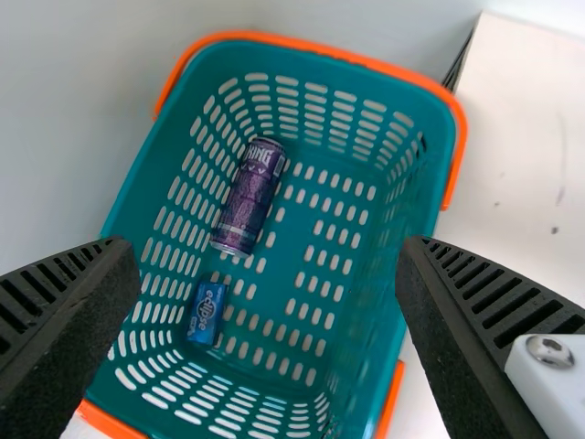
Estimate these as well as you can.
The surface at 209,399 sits 14.3 inches from the camera.
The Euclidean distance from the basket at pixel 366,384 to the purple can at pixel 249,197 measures 10.2 inches.
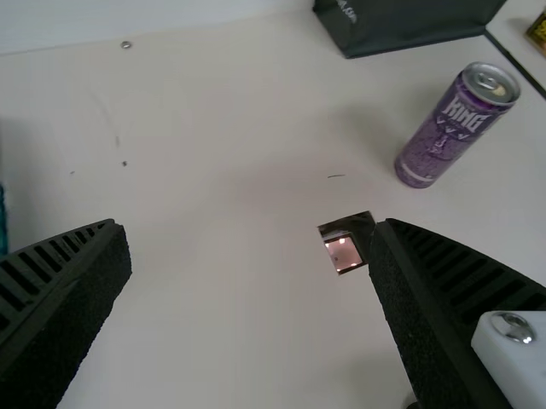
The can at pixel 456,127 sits 12.7 inches from the camera.
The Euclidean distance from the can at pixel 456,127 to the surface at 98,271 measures 13.3 inches.
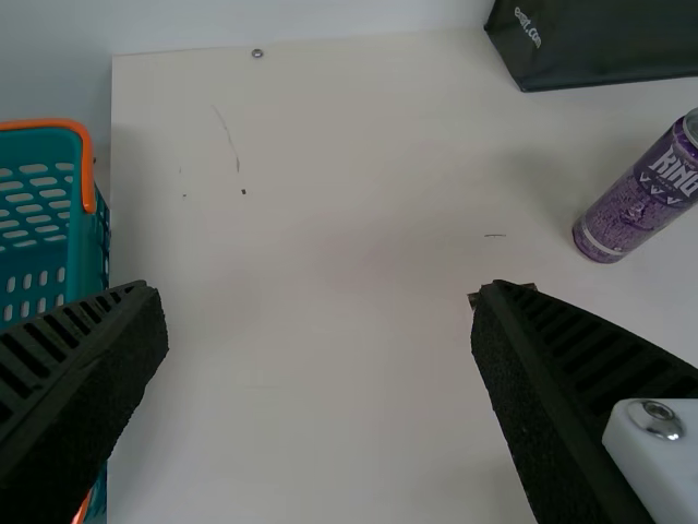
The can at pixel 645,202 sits 13.5 inches from the camera.
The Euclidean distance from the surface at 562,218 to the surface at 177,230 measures 15.3 inches.
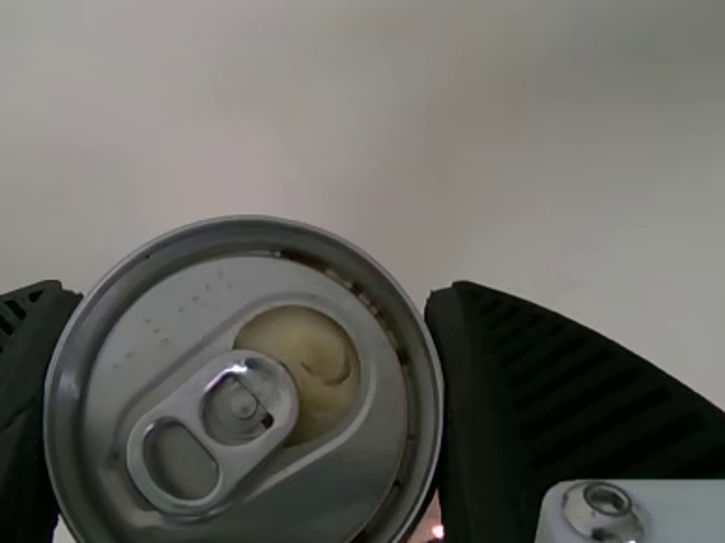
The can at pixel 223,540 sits 3.9 inches from the camera.
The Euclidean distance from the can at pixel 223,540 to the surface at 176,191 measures 9.9 inches.
